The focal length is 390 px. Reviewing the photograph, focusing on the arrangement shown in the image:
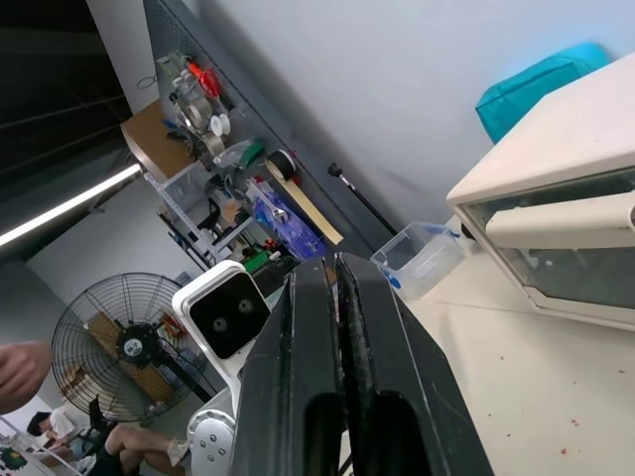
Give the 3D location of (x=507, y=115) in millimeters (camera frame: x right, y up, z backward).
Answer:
(372, 228, -732)

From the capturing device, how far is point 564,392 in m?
0.341

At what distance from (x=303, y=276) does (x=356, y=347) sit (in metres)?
0.019

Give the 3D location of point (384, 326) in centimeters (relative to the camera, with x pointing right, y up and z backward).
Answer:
(1.3, -1.6, -6.8)

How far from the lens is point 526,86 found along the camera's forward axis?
2.192 ft

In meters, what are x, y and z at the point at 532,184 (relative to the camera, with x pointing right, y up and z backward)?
(0.177, 0.041, -0.309)

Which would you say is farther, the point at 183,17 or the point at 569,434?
the point at 183,17

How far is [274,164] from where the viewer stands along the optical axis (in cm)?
127.2

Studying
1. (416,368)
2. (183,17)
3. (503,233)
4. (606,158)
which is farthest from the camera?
(183,17)

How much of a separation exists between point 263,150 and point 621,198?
4.123ft

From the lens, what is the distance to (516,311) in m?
0.483

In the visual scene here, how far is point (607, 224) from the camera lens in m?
0.237

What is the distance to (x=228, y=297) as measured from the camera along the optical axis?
227mm

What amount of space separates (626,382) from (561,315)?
91 mm

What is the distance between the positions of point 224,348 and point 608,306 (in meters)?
0.342

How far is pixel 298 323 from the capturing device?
6.7 centimetres

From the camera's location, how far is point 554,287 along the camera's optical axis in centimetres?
39.0

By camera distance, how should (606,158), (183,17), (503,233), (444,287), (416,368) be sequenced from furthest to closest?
1. (183,17)
2. (444,287)
3. (503,233)
4. (606,158)
5. (416,368)

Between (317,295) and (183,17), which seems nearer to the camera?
(317,295)

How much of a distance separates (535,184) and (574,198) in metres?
0.030

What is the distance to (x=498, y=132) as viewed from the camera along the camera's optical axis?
76.8 cm

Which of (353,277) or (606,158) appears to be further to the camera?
(606,158)

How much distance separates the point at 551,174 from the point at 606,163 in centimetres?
4.1
